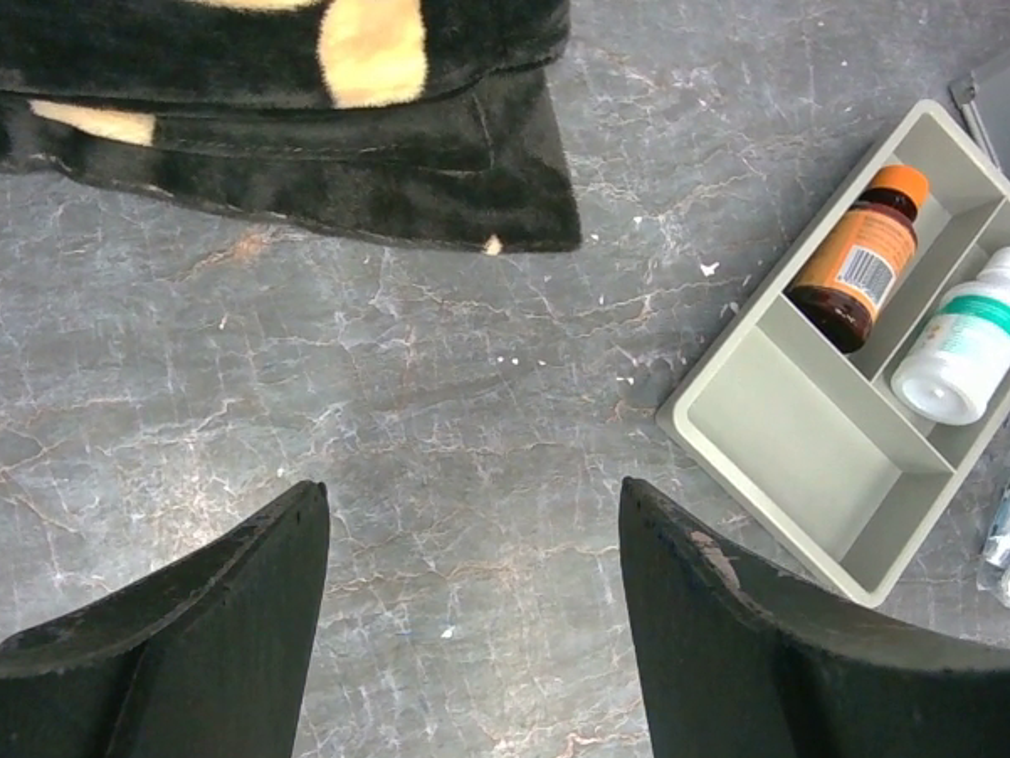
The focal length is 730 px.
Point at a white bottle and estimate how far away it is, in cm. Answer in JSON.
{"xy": [960, 357], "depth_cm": 35.9}
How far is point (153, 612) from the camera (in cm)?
8.2
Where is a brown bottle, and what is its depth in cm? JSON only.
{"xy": [852, 273], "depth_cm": 34.9}
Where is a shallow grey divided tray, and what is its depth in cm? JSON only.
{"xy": [842, 469], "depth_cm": 38.7}
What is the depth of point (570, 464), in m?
0.356
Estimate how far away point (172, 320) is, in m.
0.321
